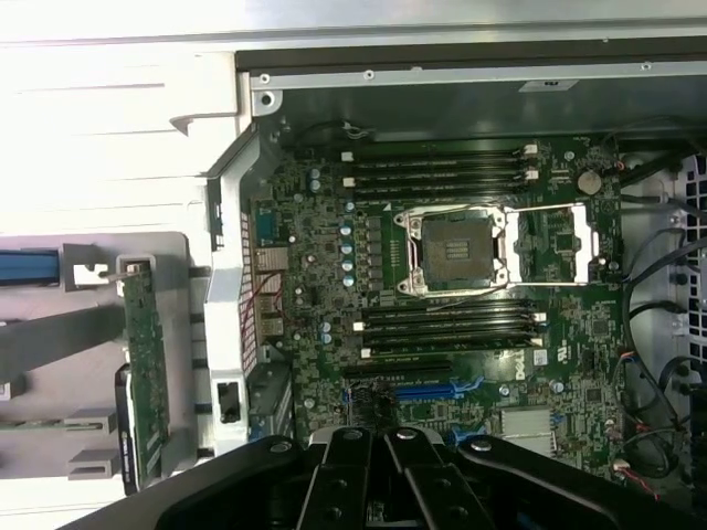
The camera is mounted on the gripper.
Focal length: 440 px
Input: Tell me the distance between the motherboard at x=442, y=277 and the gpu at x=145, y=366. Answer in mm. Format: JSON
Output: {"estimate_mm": 238}
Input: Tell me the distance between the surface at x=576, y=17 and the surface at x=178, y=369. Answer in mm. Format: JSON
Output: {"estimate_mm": 457}
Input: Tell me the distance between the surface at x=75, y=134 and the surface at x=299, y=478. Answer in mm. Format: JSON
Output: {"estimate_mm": 386}
